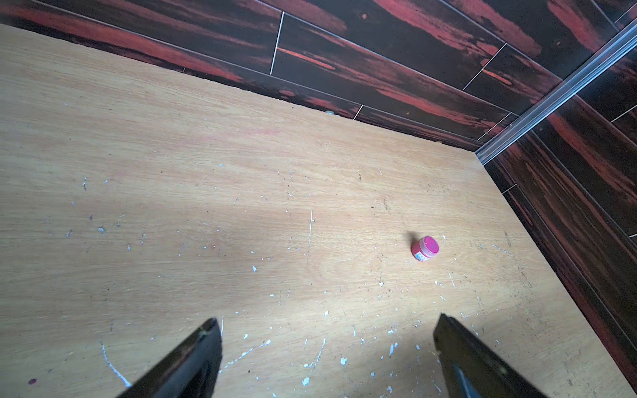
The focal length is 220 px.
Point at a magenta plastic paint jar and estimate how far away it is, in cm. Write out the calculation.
Pixel: (425, 249)
Edge pixels: (414, 256), (436, 242)
Size in the image = √((436 − 414)² + (256 − 242)²) = 26 px
Real size ≈ 4.3 cm
Depth = focal length × real size / size in the image = 220 × 4.3 / 26 = 36.4 cm
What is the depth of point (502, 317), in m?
0.407
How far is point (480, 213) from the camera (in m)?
0.569
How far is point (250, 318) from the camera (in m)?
0.249
